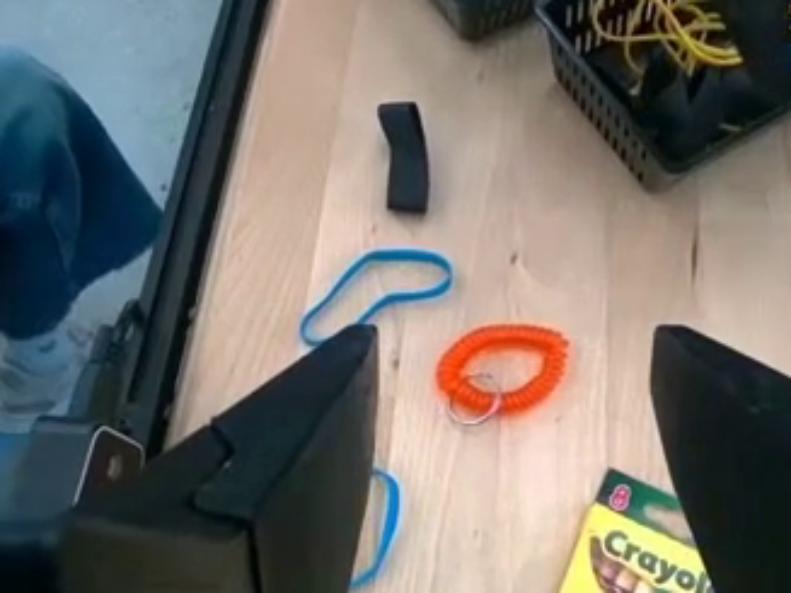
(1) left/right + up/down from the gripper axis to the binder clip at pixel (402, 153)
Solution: left: 1.4 inches, then down: 1.9 inches
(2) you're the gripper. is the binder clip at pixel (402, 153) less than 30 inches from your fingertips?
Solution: yes
